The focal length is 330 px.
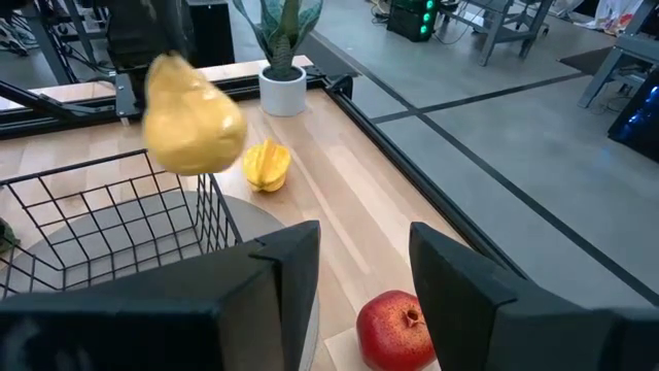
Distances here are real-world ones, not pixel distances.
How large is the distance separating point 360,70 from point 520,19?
205.0 cm

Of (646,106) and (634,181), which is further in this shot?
(646,106)

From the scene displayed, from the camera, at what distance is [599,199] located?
1.937 m

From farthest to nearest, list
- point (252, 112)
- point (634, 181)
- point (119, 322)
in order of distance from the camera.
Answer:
point (634, 181), point (252, 112), point (119, 322)

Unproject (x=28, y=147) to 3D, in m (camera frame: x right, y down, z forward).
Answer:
(-0.517, -0.060, 0.558)

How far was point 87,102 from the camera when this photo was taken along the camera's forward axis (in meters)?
0.647

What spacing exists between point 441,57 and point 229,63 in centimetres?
220.9

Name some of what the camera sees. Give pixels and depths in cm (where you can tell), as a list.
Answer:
- tabletop (340, 206): 50.3 cm
- lemon (191, 128)
- starfruit (266, 164): 49.2 cm

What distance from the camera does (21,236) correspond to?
1.382 feet

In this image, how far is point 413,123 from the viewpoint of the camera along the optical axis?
241.3 centimetres

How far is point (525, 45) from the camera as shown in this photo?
363.0 centimetres

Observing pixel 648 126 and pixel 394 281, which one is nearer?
pixel 394 281

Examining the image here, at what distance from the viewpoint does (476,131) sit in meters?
2.394

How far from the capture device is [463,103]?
270.7 cm

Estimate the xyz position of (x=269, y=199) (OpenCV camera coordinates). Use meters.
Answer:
(-0.092, 0.025, 0.504)

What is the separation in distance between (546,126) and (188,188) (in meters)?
2.820

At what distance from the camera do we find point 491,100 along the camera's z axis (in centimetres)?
279.0

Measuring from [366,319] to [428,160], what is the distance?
1903 millimetres
